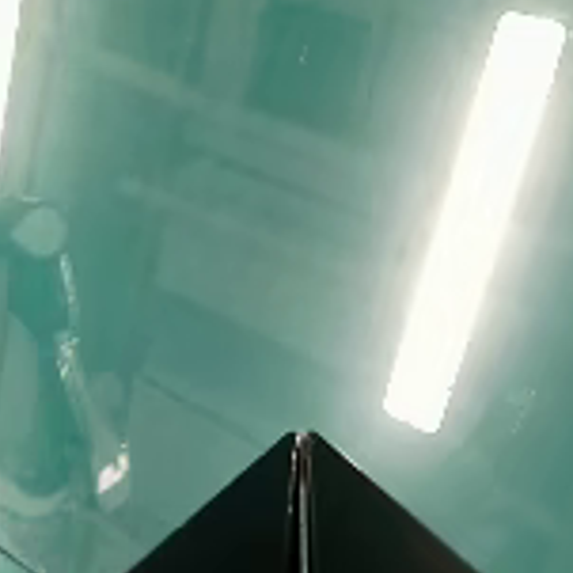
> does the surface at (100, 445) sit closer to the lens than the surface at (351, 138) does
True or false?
false
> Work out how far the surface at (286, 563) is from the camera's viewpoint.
13.0 centimetres
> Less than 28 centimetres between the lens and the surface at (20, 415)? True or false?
false
